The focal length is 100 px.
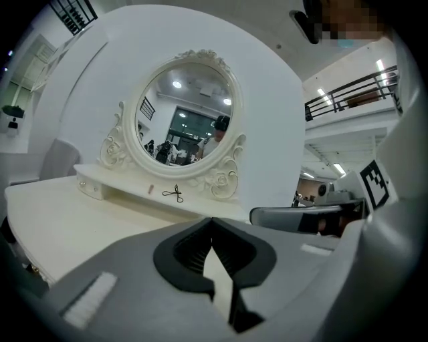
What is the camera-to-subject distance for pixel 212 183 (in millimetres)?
425

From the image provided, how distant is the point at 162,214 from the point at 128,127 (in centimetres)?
39.1

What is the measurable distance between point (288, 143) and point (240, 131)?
0.39 meters

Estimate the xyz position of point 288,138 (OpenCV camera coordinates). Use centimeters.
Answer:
(50.5, -19.8, 54.7)

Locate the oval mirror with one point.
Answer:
[185,117]

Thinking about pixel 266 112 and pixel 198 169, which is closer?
pixel 198 169

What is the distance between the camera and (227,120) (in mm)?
444

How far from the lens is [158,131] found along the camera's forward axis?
1.430 ft

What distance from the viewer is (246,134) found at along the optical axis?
1.598 feet

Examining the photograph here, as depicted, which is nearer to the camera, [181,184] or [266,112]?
[181,184]

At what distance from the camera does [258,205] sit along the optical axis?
523 millimetres

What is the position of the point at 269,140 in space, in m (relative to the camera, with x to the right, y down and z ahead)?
(0.331, -0.162, 0.516)

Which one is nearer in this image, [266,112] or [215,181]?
[215,181]

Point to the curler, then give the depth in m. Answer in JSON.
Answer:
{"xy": [174, 194], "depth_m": 0.358}

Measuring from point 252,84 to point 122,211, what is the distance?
0.87m

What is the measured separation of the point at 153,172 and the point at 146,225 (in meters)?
0.20

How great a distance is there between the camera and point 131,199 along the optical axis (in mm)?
350

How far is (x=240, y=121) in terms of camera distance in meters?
0.42

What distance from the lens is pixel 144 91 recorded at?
0.36 m
